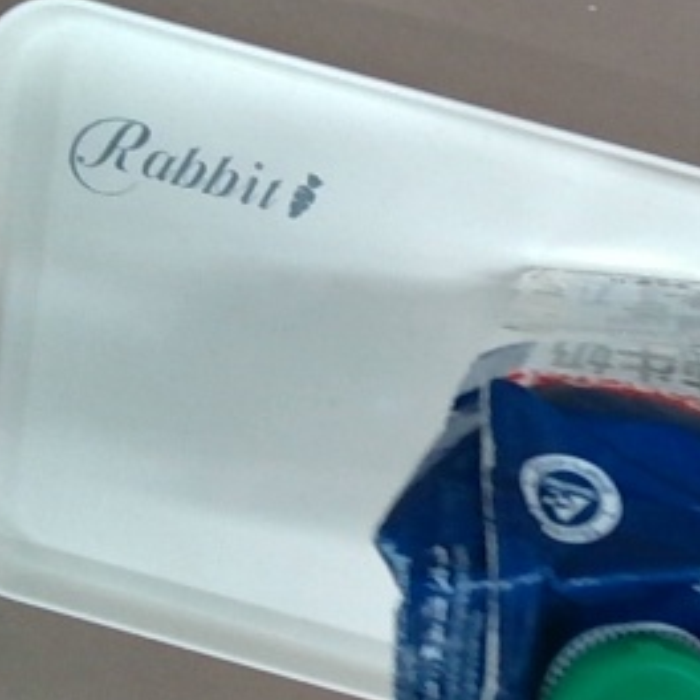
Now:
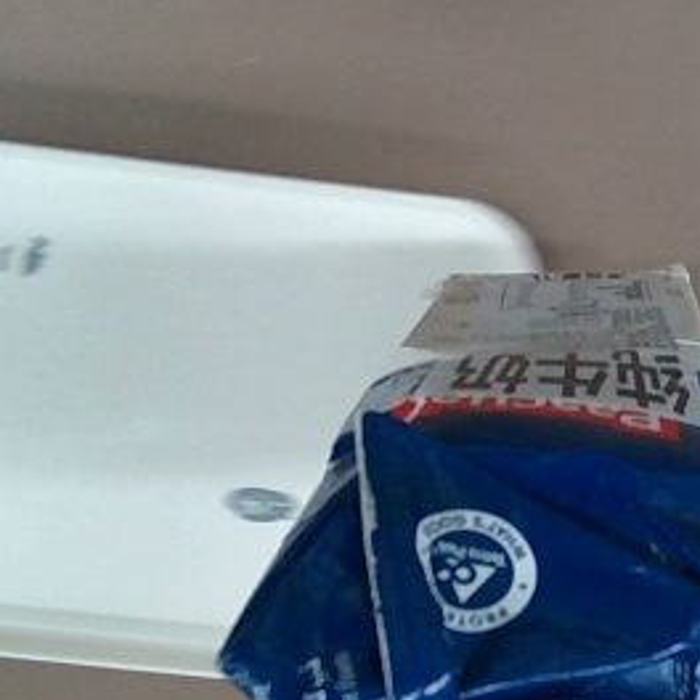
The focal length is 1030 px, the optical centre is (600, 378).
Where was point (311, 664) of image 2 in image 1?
moved
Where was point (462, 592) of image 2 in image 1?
moved
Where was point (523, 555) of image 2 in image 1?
moved
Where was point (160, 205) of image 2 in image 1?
[457, 156]
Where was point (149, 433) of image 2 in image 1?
[387, 415]
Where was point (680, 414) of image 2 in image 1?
moved
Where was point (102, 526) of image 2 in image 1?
[310, 512]
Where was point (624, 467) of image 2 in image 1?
moved
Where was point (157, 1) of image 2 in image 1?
out of view
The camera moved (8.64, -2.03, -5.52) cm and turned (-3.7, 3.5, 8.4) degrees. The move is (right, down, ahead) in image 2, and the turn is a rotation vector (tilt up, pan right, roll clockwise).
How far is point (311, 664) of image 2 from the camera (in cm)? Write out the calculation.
Match in image 1: it moved, so can't triangulate
Depth ≈ 12.2 cm
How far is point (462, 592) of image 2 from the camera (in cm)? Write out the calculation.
Match in image 1: it moved, so can't triangulate
Depth ≈ 12.8 cm
